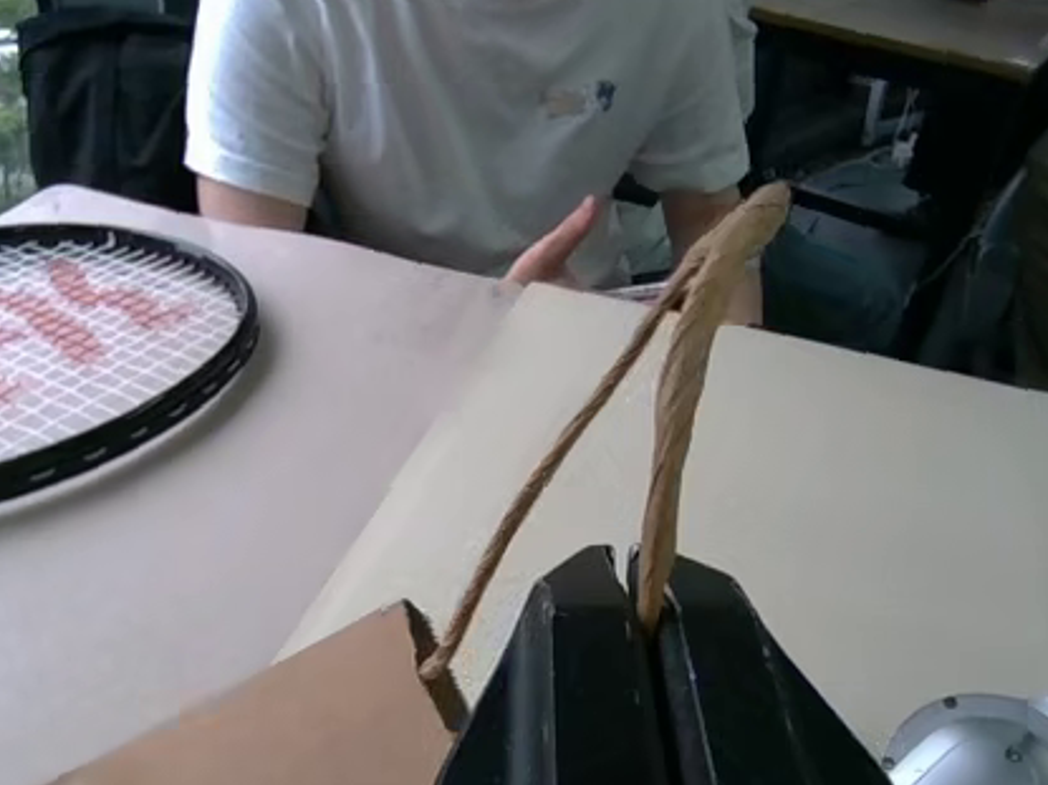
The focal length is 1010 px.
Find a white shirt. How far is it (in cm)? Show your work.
Pixel: (460, 104)
Edges: (190, 98), (738, 98)
Size in the image = 738 - 190 = 548 px
Physical size: about 48.3 cm
Depth = focal length * physical size / size in the image = 1010 * 48.3 / 548 = 89.0 cm
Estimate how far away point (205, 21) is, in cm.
79.2
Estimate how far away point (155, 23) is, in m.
0.864
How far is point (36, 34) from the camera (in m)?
0.828
